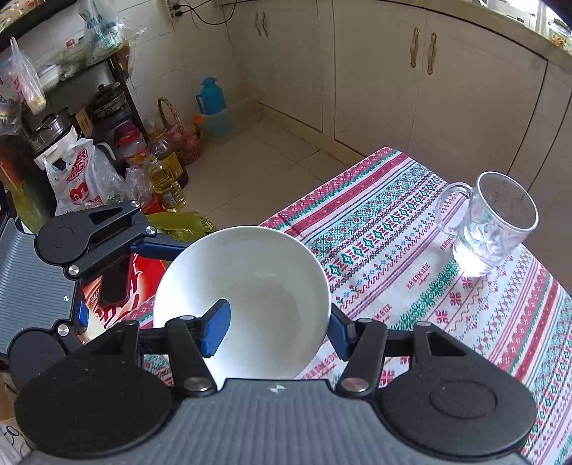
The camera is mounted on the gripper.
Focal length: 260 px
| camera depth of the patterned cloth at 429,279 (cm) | 25.5 |
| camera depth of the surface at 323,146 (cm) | 124.7 |
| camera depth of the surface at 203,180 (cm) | 126.8 |
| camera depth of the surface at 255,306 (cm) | 16.1 |
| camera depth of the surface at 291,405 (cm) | 5.0 |
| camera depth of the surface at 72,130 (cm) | 84.5 |
